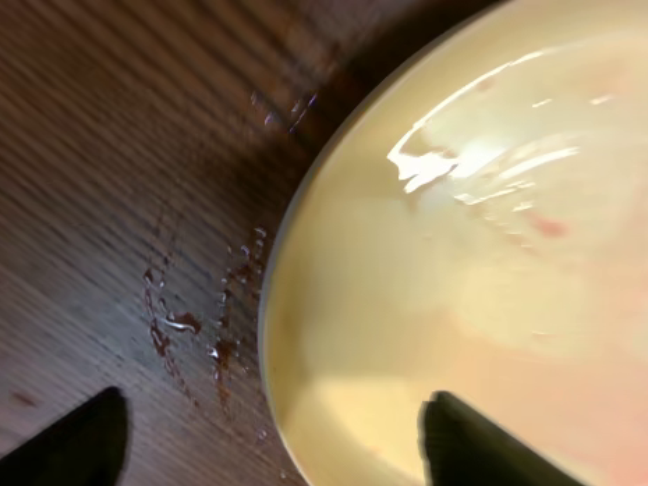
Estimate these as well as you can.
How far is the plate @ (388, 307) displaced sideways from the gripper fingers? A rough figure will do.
Right by 3 centimetres
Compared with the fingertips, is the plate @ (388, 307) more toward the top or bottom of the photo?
Top
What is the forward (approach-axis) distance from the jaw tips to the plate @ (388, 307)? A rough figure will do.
4 centimetres
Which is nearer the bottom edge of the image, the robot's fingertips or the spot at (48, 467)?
The spot at (48, 467)
